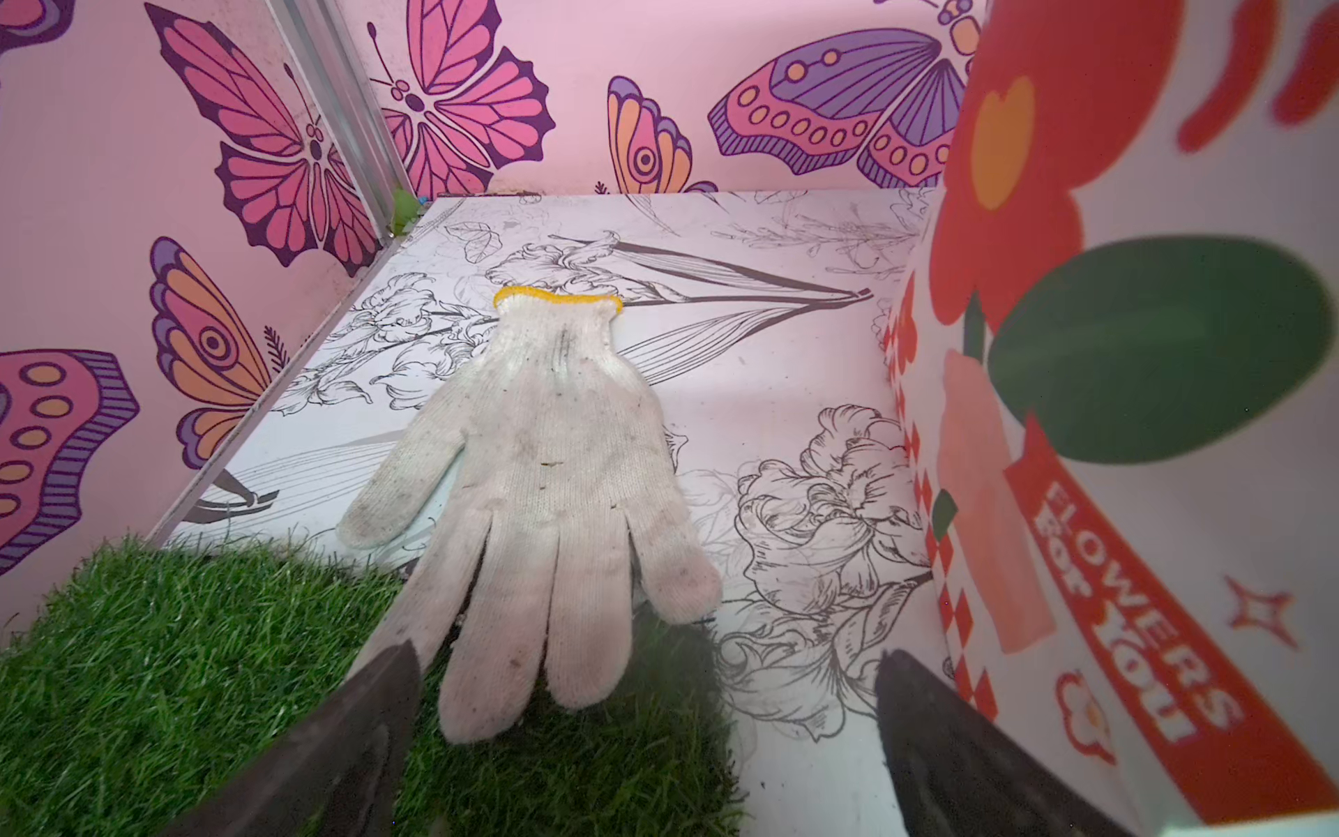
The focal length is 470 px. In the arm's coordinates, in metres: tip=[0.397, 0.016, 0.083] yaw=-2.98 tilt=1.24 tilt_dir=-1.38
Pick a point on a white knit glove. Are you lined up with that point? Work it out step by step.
White knit glove: at (551, 411)
Going straight down, the gripper lands at: (653, 751)
Gap right in the image ~ -0.047 m
Gap up in the image ~ 0.130 m
Image right, in the arm's axes = (cos(yaw), sin(yaw)) = (cos(-2.98), sin(-2.98)) = (-0.987, -0.161)
Image up, in the arm's axes = (-sin(yaw), cos(yaw)) = (0.161, -0.987)
Move = gap right * image right + gap up * image up = -0.047 * (-0.987, -0.161) + 0.130 * (0.161, -0.987) = (0.067, -0.121) m
Target = tip + move = (0.397, 0.016) + (0.067, -0.121) = (0.464, -0.105) m
Length of the move = sqrt(0.067**2 + (-0.121)**2) = 0.138 m
Lined up (within 0.02 m)? 0.138 >= 0.02, so no
